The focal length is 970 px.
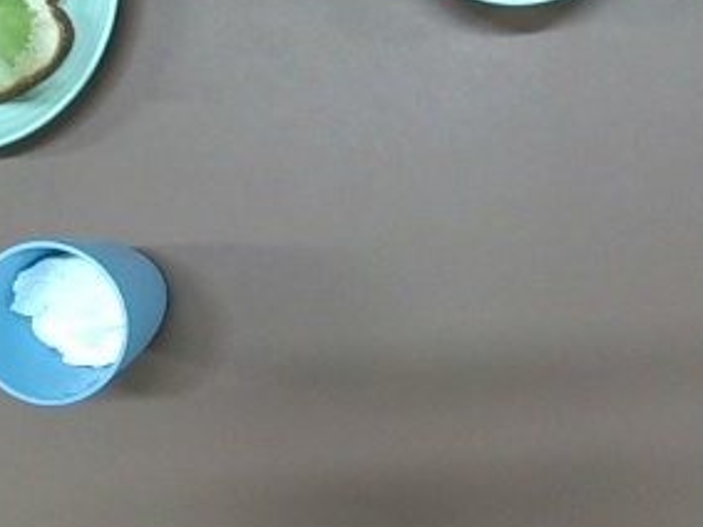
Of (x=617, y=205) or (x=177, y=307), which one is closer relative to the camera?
(x=617, y=205)

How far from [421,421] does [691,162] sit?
214mm

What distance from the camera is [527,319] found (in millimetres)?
550

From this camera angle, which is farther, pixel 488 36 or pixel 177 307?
pixel 177 307

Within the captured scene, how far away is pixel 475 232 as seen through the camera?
549mm

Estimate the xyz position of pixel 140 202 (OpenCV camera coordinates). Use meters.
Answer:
(-0.121, -0.035, 0.569)

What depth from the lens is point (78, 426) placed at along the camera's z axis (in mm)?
587

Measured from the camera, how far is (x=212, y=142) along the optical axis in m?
0.561

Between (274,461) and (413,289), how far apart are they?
13.3 centimetres

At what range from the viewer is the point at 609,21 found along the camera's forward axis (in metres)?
0.529

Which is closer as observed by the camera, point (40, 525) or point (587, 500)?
point (587, 500)

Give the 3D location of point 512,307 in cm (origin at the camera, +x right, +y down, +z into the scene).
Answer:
(9.4, 2.5, 55.1)

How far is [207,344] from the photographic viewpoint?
1.881ft

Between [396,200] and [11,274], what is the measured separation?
211 mm

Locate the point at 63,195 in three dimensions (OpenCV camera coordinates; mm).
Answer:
(-166, -39, 574)

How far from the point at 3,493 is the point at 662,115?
1.477 feet

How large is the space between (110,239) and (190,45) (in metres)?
0.121

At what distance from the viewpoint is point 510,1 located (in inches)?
19.23

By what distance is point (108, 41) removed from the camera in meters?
0.561

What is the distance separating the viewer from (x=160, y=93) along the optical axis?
561mm

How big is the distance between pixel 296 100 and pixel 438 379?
7.05 inches
